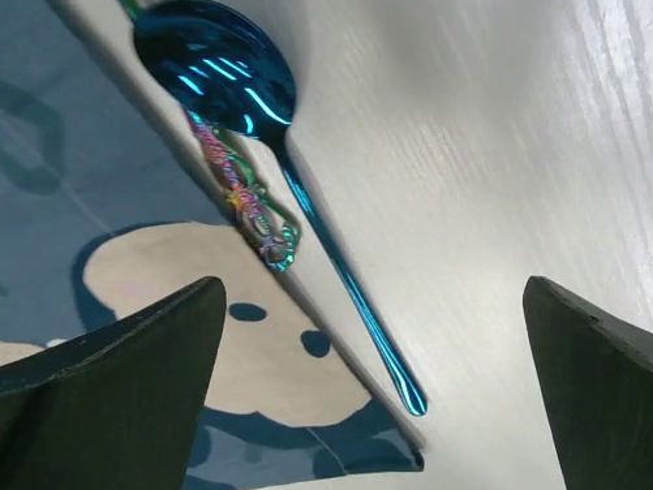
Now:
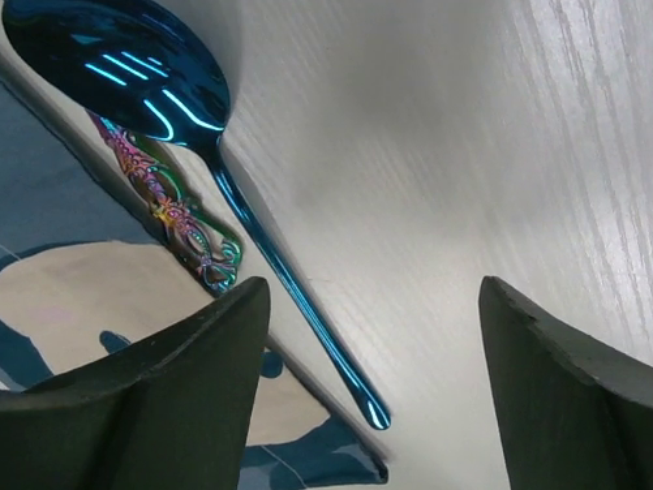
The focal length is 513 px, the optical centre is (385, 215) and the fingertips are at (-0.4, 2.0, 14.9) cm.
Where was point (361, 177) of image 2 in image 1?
[405, 169]
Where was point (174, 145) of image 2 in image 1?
[248, 138]
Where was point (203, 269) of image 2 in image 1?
[265, 249]
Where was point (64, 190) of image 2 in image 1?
[156, 176]
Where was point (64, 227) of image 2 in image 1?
[153, 209]
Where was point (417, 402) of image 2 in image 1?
[452, 388]
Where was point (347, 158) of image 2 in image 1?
[393, 151]
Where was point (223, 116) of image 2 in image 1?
[290, 111]
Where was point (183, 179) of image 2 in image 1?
[254, 168]
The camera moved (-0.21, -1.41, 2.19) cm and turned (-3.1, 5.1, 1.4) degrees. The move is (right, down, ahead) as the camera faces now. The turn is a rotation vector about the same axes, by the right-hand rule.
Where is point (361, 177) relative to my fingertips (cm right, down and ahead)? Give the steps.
In image 1: (405, 169)
Lens distortion: small
With the camera's turn undone = (405, 169) rotated by (3.1, -5.1, -1.4) degrees = (358, 141)
Shift in y = 141 - 177 = -36 px
Pixels from centre = 141 - 215 = -74 px
Depth = (focal length * move down - pixels from centre * move ahead) / shift = (513 * (-1.41) - (-74) * 2.19) / (-36) = (-723.33 - (-162.06)) / (-36) = -561.27 / (-36) = 15.6 cm
Right of the camera = (x - centre x) * depth / focal length = (361 - 385) * 15.6 / 513 = -0.7 cm
Down from the camera = (y - centre y) * depth / focal length = (177 - 215) * 15.6 / 513 = -1.2 cm
Offset = (right, down, depth) - fingertips = (-0.7, -1.2, 15.6) - (-0.4, 2.0, 14.9) = (-0.3, -3.2, 0.7) cm
Between the fingers? no
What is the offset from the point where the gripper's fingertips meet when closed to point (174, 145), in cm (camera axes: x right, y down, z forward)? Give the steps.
In image 1: (248, 138)
Lens distortion: small
With the camera's turn undone = (248, 138) rotated by (3.1, -5.1, -1.4) degrees = (194, 111)
Shift in y = 111 - 145 = -34 px
Pixels from centre = 111 - 215 = -104 px
Depth = (focal length * move down - pixels from centre * move ahead) / shift = (513 * (-1.41) - (-104) * 2.19) / (-34) = (-723.33 - (-227.76)) / (-34) = -495.57 / (-34) = 14.6 cm
Right of the camera = (x - centre x) * depth / focal length = (174 - 385) * 14.6 / 513 = -6.0 cm
Down from the camera = (y - centre y) * depth / focal length = (145 - 215) * 14.6 / 513 = -2.0 cm
Offset = (right, down, depth) - fingertips = (-6.0, -2.0, 14.6) - (-0.4, 2.0, 14.9) = (-5.6, -4.0, -0.3) cm
Between the fingers? no
